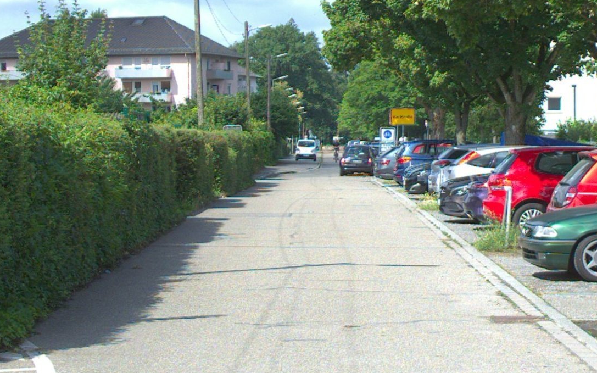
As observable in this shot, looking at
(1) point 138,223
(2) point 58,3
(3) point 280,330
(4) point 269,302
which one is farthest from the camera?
(2) point 58,3

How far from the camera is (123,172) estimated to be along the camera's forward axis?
23.2 meters

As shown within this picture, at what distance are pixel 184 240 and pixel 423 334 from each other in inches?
523

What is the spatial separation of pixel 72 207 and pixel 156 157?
29.8 ft

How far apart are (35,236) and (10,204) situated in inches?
48.7

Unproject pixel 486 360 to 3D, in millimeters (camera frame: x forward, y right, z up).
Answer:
(13548, 1359, -1248)

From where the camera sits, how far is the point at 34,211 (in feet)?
52.6

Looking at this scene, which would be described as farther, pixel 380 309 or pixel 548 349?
pixel 380 309

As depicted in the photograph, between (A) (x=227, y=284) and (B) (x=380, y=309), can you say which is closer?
(B) (x=380, y=309)

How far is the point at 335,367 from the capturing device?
13.1m

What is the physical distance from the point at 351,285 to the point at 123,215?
363 centimetres

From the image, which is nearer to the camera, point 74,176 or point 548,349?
point 548,349

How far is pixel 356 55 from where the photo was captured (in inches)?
2767

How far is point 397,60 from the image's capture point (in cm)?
6908

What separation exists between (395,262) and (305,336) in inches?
363

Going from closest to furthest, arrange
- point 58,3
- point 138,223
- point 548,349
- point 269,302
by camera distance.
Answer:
1. point 548,349
2. point 269,302
3. point 138,223
4. point 58,3

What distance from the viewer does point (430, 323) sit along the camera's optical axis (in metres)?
16.4

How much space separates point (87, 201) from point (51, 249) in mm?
2558

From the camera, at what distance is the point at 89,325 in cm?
1589

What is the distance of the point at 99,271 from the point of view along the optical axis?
67.0 ft

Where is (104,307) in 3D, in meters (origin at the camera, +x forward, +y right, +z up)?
(17.74, -1.82, -1.13)

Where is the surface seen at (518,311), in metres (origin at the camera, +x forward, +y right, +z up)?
(17.70, 2.07, -1.17)

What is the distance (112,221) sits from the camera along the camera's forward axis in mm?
21416
